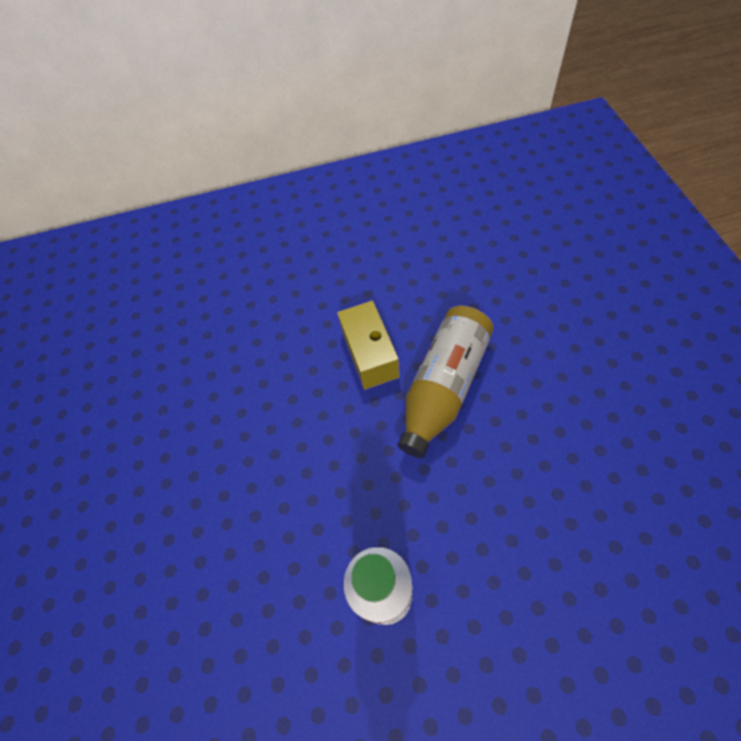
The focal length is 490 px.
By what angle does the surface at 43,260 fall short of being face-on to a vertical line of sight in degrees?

roughly 0°

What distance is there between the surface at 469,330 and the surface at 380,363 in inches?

roughly 4.0 in

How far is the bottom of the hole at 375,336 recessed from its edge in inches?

roughly 0.6 in

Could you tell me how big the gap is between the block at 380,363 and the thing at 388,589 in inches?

roughly 7.4 in

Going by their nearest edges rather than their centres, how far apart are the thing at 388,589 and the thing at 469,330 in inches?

roughly 4.1 in

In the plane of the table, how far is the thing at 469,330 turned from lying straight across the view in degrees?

roughly 64°

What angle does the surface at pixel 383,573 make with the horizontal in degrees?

roughly 0°

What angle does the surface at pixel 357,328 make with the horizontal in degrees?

roughly 0°

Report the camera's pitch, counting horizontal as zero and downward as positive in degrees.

roughly 61°

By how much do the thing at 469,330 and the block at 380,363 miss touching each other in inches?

roughly 0.9 in

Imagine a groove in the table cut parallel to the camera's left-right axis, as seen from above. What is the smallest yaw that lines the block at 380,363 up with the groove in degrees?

roughly 71°

